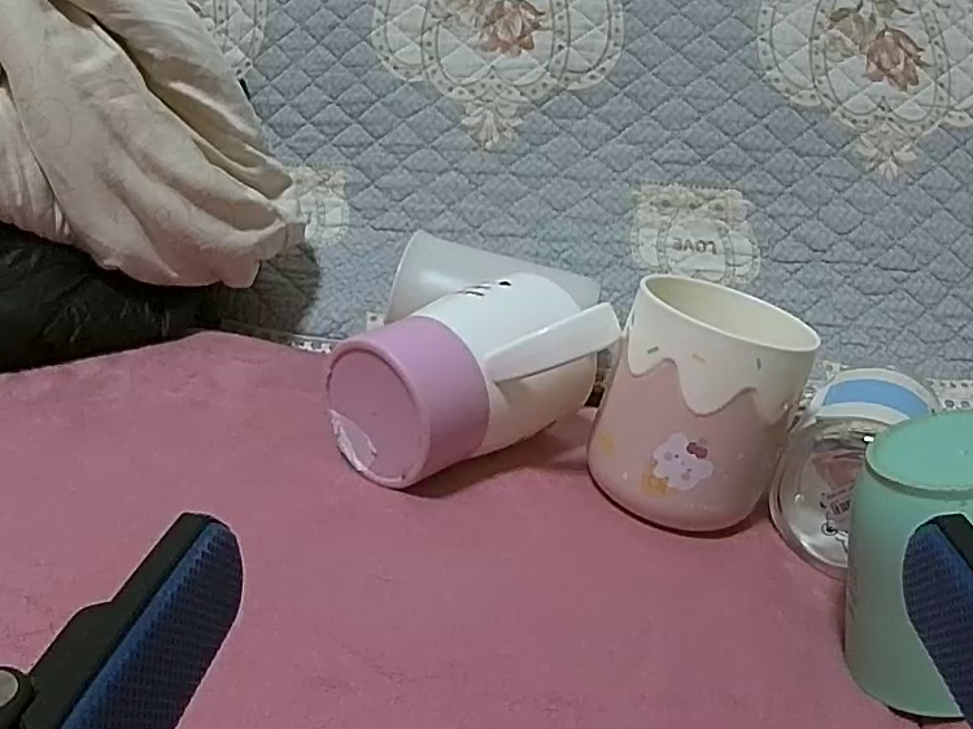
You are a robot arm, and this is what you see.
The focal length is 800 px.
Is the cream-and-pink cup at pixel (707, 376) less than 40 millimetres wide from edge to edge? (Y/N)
N

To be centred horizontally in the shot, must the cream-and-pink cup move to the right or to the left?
left

